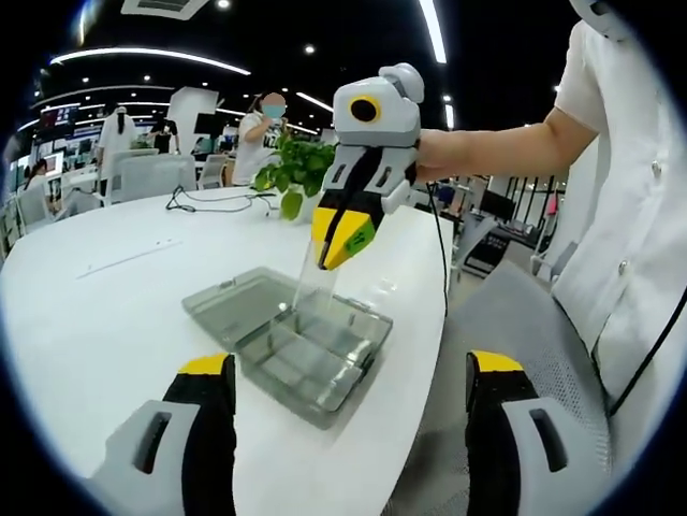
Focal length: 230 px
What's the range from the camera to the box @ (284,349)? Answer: Its depth is about 0.254 m.
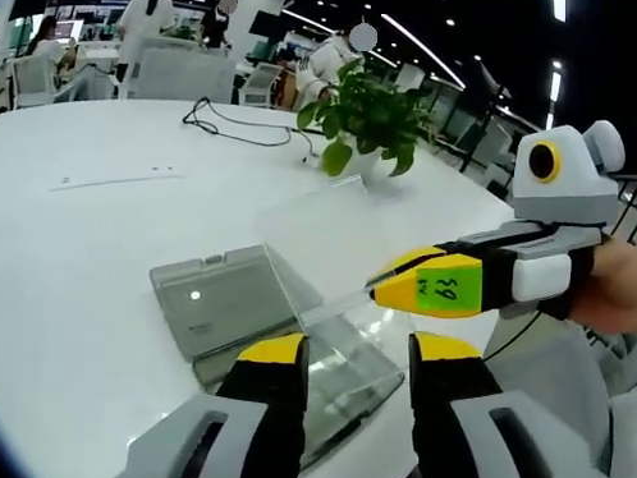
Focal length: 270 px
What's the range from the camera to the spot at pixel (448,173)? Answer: Its depth is about 1.385 m.
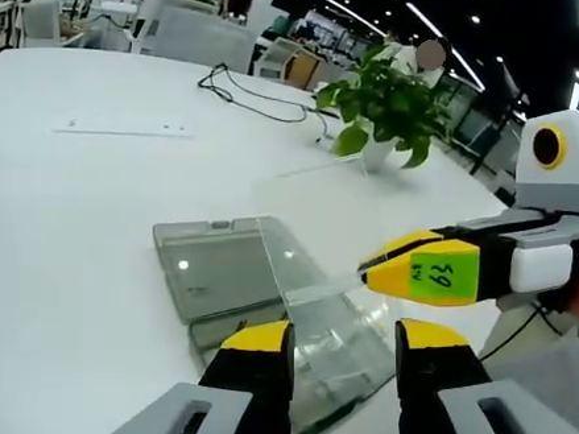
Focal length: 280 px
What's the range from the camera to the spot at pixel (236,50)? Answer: Its depth is about 1.032 m.
